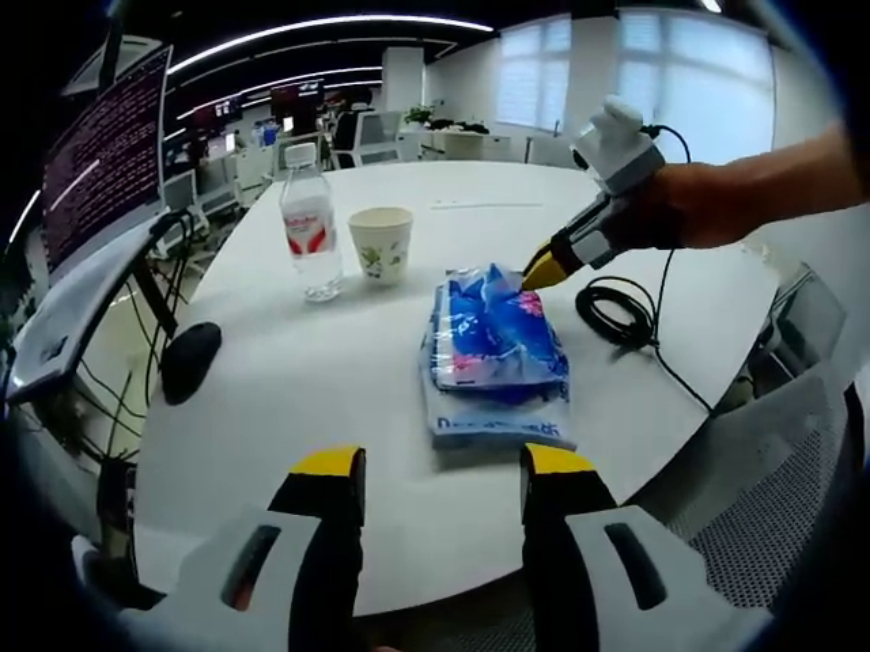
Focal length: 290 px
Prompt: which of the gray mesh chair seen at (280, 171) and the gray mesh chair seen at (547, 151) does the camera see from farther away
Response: gray mesh chair seen at (280, 171)

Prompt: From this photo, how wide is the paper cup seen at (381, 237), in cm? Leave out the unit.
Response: 5.9

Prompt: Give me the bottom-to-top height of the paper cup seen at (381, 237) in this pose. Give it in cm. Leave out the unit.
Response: 8.0

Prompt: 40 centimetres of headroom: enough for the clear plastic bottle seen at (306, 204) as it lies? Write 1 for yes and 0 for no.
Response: 1

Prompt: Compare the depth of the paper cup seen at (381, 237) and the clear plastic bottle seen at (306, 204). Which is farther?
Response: paper cup

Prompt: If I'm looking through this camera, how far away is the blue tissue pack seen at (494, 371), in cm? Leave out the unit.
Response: 21.0

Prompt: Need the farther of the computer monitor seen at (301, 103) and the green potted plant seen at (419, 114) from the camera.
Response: green potted plant

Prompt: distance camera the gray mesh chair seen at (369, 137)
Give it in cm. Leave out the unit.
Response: 197.1

